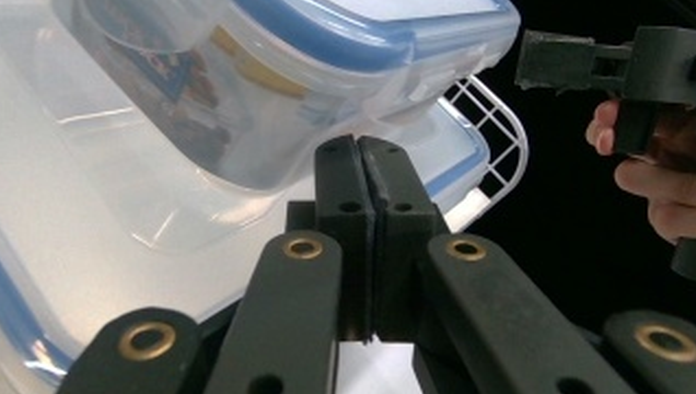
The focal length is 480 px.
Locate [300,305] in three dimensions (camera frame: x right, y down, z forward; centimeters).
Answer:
(-0.6, 1.4, 6.2)

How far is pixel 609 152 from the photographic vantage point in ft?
0.808

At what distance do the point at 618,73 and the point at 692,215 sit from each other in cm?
7.7

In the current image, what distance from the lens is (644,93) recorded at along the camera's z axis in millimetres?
160

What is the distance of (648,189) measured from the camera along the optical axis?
243 millimetres

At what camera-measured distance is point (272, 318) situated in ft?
0.198

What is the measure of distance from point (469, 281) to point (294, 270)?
2.5cm

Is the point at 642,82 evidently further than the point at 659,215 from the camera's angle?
No

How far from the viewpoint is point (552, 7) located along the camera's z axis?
40.44 inches

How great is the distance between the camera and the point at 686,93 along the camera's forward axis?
0.162m

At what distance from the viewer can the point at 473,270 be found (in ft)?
0.234

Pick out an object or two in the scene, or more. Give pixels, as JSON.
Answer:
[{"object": "small box", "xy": [298, 14]}, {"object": "large lid", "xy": [25, 145]}]

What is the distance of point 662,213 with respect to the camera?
0.801ft

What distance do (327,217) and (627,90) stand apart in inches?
5.19

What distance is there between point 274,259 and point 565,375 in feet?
0.135

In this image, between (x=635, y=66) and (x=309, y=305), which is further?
(x=635, y=66)

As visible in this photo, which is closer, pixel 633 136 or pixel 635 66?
pixel 635 66

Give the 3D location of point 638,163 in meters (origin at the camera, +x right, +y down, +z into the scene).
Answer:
(0.148, -0.017, 0.249)
